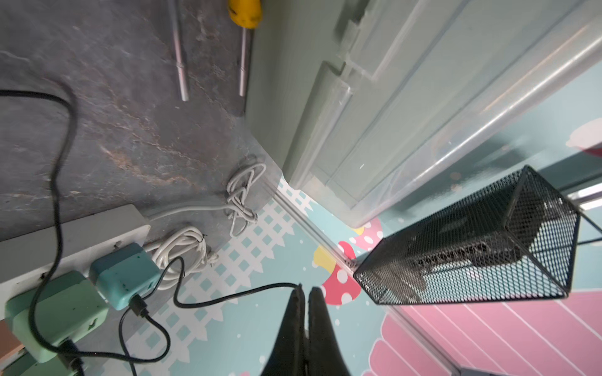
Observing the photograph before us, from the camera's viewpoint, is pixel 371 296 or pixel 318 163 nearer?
pixel 318 163

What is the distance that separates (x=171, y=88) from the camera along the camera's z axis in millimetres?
180

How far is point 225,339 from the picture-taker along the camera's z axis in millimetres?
662

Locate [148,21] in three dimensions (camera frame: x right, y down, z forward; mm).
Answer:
(-101, -98, 136)

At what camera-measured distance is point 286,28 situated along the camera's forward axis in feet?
0.543

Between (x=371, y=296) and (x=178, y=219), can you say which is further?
(x=371, y=296)

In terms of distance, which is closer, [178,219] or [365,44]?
[365,44]

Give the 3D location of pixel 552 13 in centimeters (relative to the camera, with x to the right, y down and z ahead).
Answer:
(11.0, -7.0, 9.3)

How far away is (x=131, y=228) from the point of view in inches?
8.49

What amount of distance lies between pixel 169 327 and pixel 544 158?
0.939 metres

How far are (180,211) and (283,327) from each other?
0.289 meters

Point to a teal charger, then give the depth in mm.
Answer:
[123,277], 201 mm

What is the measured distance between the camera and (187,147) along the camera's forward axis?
247 mm

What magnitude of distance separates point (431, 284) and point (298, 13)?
0.394 meters

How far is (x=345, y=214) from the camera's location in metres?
0.272

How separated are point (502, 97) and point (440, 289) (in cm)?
31.3

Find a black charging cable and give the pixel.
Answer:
(228, 297)

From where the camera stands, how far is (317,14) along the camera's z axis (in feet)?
0.465

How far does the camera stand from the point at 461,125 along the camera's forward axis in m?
0.140
